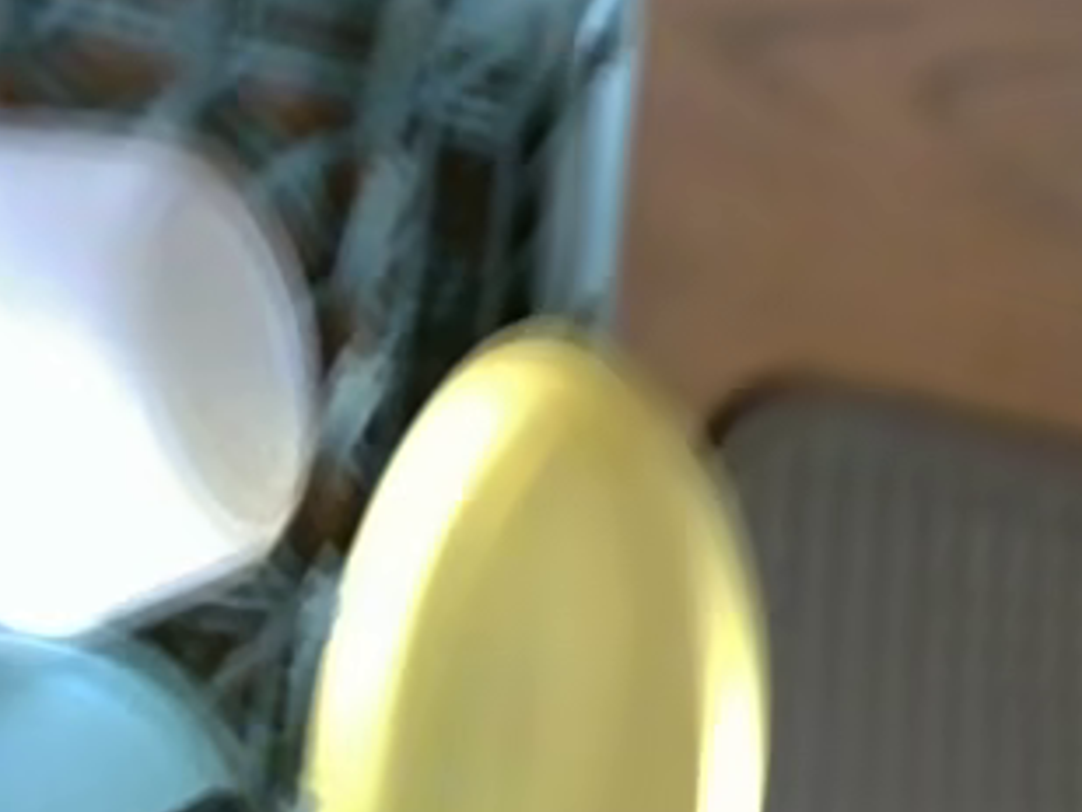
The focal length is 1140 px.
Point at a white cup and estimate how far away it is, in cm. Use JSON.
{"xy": [75, 351], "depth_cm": 21.9}
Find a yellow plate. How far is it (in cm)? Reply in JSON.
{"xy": [533, 789], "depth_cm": 26.8}
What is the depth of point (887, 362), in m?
0.45
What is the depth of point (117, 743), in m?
0.25
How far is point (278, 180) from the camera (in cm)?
35.8
